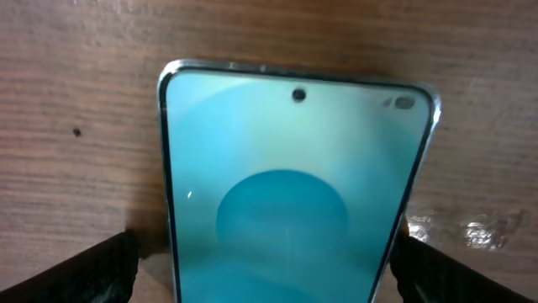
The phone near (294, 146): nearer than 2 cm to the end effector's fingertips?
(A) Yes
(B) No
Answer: (B)
